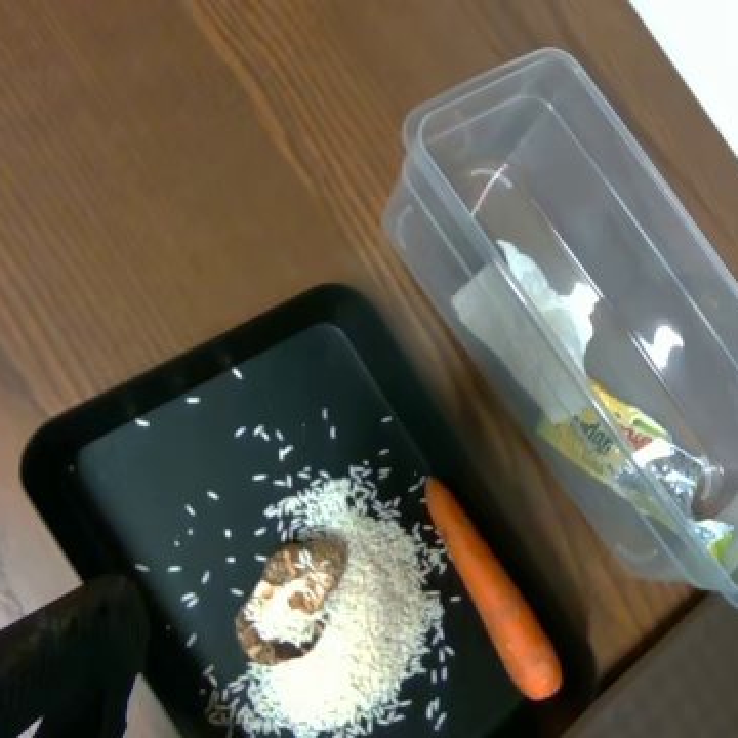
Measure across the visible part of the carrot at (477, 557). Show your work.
True size ≈ 13.0 cm
Edge pixels: (440, 483), (548, 695)
Size in pixels = √((548 - 440)² + (695 - 483)²) = 238 px
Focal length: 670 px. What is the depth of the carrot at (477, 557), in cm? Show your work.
Depth = focal length · true size / size in pixels = 670 · 13.0 / 238 = 36.6 cm
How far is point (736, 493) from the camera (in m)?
0.459
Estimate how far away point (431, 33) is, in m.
0.490
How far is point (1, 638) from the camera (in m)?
0.070
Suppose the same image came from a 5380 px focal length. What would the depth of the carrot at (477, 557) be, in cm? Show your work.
Depth = focal length · true size / size in pixels = 5380 · 13.0 / 238 = 293.9 cm
